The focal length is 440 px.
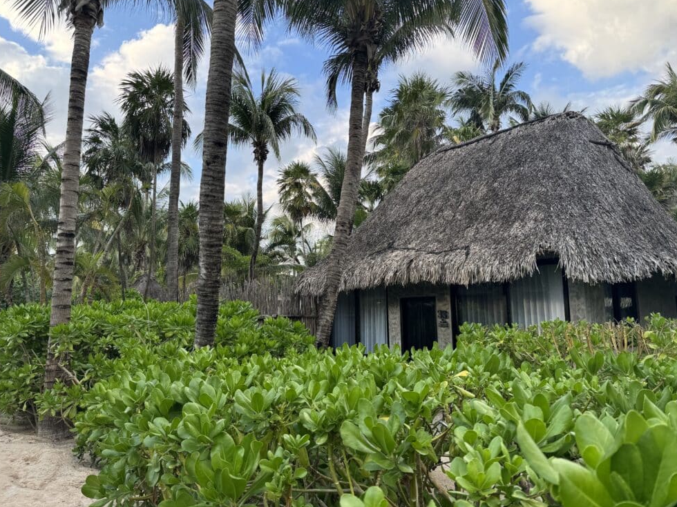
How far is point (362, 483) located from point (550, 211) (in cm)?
837

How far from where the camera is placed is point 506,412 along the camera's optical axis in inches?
44.7

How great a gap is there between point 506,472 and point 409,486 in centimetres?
53

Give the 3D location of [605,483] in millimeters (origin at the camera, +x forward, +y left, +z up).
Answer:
(589, -354, -305)

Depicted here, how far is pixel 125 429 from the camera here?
6.04 feet

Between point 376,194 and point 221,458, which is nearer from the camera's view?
point 221,458

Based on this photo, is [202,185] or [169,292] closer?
[202,185]

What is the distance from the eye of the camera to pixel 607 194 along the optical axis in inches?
373

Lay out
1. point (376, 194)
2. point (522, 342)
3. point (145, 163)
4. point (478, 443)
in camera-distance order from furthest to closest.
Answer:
point (376, 194), point (145, 163), point (522, 342), point (478, 443)

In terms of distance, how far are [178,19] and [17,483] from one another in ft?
35.4

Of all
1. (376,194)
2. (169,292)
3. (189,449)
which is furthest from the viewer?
(376,194)

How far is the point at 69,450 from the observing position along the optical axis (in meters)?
4.92

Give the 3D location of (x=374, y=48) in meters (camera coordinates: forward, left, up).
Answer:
(8.74, -0.70, 4.05)

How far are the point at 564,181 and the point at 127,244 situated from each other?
19.2 meters

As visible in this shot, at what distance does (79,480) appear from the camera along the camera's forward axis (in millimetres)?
3948

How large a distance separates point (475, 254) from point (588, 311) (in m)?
2.29

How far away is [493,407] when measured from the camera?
1.44m

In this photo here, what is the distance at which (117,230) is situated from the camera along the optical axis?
1545cm

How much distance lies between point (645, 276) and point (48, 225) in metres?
18.1

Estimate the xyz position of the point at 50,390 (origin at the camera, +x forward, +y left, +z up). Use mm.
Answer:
(5048, 3328, -1587)

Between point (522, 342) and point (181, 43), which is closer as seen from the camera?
point (522, 342)

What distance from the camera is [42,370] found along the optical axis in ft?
19.1

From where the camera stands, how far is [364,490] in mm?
1526
